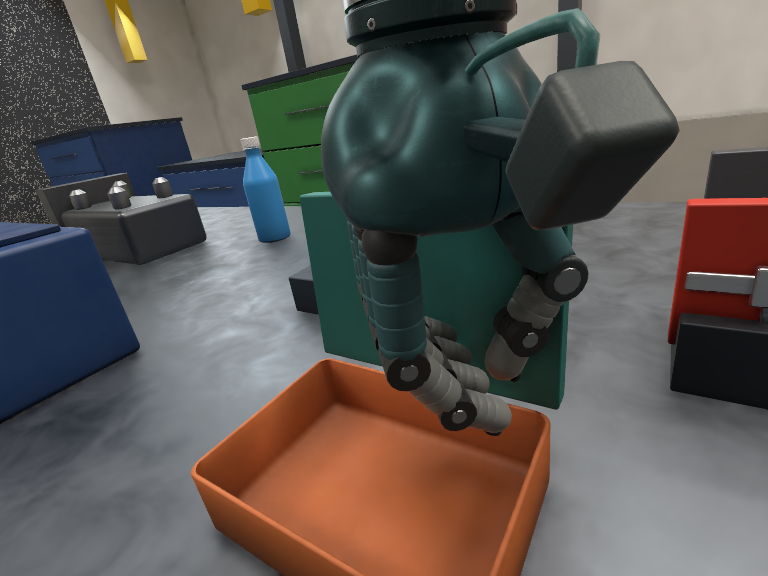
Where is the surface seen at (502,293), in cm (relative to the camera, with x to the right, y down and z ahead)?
(6.8, 0.3, 23.5)

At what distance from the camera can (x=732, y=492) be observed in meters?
0.232

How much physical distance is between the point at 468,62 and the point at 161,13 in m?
5.750

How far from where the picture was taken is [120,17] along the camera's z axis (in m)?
3.778

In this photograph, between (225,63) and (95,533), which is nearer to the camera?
(95,533)

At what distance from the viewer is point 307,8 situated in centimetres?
384.7

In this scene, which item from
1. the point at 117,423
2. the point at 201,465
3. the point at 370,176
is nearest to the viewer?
the point at 370,176

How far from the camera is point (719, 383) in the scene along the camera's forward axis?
29.1 cm

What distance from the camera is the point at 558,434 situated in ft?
0.950

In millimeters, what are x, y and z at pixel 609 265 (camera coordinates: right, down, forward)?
(297, -30, 536)

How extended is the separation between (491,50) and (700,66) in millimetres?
3429

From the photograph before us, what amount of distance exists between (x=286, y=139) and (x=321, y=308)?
6.506ft

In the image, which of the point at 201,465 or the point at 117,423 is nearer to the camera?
the point at 201,465

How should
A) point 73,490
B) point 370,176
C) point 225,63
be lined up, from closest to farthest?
1. point 370,176
2. point 73,490
3. point 225,63

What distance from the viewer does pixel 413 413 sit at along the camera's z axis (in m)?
0.303

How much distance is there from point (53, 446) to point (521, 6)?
142.20 inches

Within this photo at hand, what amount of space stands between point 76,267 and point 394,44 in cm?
46.2

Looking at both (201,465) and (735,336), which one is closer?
(201,465)

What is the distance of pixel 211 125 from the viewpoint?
504.1 centimetres

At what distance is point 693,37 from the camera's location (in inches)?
99.61

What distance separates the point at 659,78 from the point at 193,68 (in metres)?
4.720

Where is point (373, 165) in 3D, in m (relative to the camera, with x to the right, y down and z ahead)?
(-0.003, -0.038, 0.126)

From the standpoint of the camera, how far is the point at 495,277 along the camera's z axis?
234 mm
